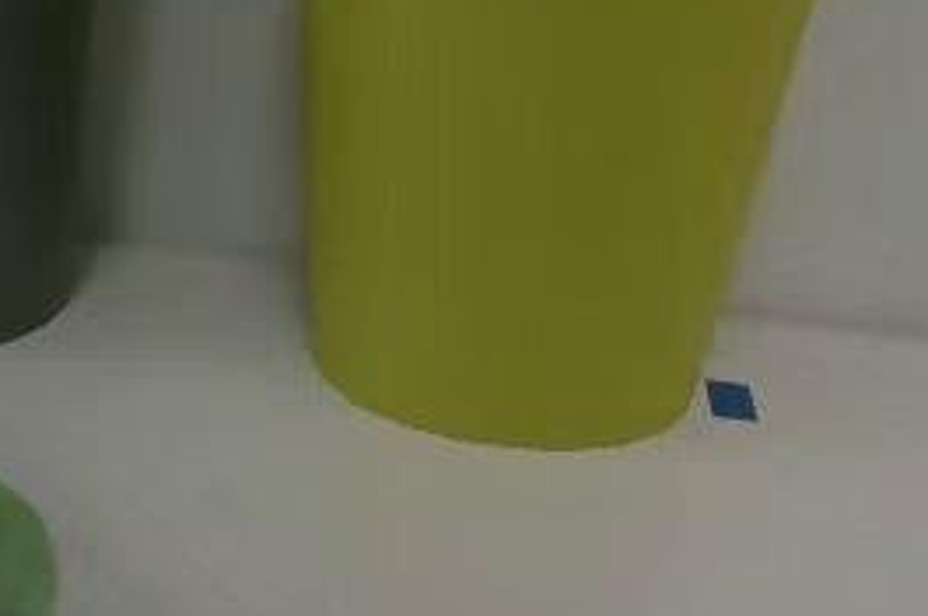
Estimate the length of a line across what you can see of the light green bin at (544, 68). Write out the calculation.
True span ≈ 16.1 cm
Edge pixels: (306, 64), (768, 126)
Apparent span = √((768 - 306)² + (126 - 64)²) = 466 px
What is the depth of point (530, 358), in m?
0.48
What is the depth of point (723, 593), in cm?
42.7
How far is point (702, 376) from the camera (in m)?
0.58
